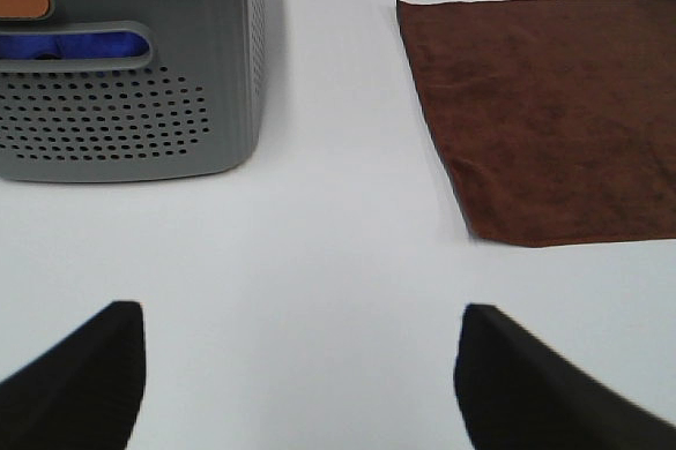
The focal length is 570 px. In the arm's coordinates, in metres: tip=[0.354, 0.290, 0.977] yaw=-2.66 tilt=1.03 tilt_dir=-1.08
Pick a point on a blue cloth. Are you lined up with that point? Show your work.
Blue cloth: pixel (65, 49)
Spot straight below the gripper: below the image
Gap right in the image ≈ -0.162 m
Gap up in the image ≈ 0.271 m
Image right, in the arm's axes = (cos(yaw), sin(yaw)) = (cos(-2.66), sin(-2.66)) = (-0.886, -0.463)
Image up, in the arm's axes = (-sin(yaw), cos(yaw)) = (0.463, -0.886)
Move = gap right × image right + gap up × image up = -0.162 × (-0.886, -0.463) + 0.271 × (0.463, -0.886) = (0.269, -0.165) m
New position = tip + move = (0.354, 0.290) + (0.269, -0.165) = (0.623, 0.125) m
Distance to move = √(0.269² + (-0.165)²) = 0.316 m
Lined up (within 0.02 m)? 0.316 ≥ 0.02, so no
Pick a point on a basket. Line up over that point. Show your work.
Basket: pixel (110, 115)
Spot straight below the gripper: below the image
Gap right in the image ≈ -0.137 m
Gap up in the image ≈ 0.248 m
Image right, in the arm's axes = (cos(yaw), sin(yaw)) = (cos(-2.66), sin(-2.66)) = (-0.886, -0.463)
Image up, in the arm's axes = (-sin(yaw), cos(yaw)) = (0.463, -0.886)
Move = gap right × image right + gap up × image up = -0.137 × (-0.886, -0.463) + 0.248 × (0.463, -0.886) = (0.236, -0.156) m
New position = tip + move = (0.354, 0.290) + (0.236, -0.156) = (0.590, 0.134) m
Distance to move = √(0.236² + (-0.156)²) = 0.283 m
Lined up before moving (within 0.02 m)? 0.283 ≥ 0.02, so no
